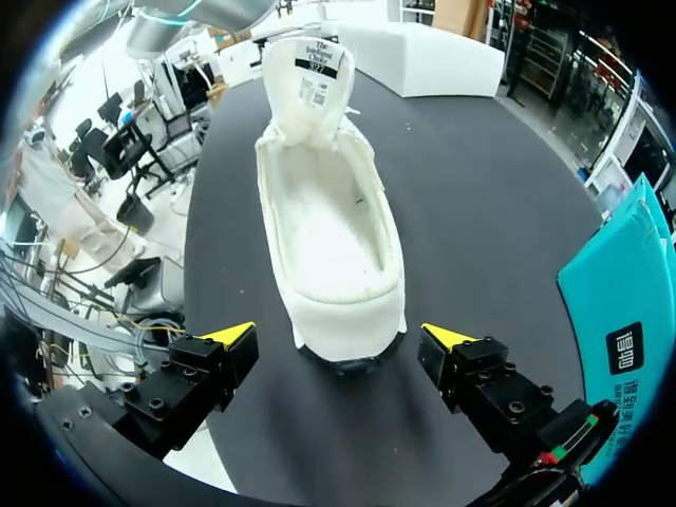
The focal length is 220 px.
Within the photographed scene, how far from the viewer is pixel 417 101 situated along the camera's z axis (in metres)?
0.348

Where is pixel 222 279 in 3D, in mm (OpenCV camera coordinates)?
(-122, 31, 209)

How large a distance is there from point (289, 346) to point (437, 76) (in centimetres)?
51.5

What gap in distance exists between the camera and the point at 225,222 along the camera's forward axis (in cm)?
24.4

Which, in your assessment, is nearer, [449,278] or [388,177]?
[449,278]

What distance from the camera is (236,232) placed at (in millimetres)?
234

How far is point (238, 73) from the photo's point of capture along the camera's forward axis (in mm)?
2350

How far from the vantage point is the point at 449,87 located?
1.134ft

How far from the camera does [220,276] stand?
0.211 metres

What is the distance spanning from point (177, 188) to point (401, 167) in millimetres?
1854

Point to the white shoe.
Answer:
(333, 233)

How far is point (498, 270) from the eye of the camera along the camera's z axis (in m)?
0.186

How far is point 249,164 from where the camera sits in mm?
290

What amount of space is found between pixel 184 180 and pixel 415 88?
1.827m

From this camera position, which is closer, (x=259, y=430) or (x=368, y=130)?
(x=259, y=430)

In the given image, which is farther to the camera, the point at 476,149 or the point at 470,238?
the point at 476,149

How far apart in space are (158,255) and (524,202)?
174.4 cm

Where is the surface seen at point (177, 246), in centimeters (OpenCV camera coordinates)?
(-103.7, -1.7, 116.5)
